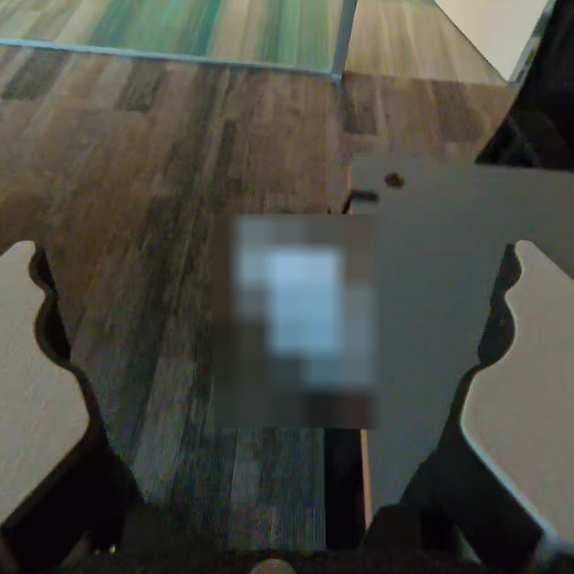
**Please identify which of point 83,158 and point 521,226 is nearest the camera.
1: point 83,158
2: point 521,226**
2: point 521,226

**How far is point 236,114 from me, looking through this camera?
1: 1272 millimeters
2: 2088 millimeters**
2: 2088 millimeters

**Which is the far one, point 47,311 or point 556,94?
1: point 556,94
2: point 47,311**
1: point 556,94

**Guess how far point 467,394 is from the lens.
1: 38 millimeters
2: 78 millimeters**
2: 78 millimeters

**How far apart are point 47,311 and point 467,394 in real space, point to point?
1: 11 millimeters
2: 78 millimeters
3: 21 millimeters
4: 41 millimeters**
2: 78 millimeters

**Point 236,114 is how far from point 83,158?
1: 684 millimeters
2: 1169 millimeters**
1: 684 millimeters

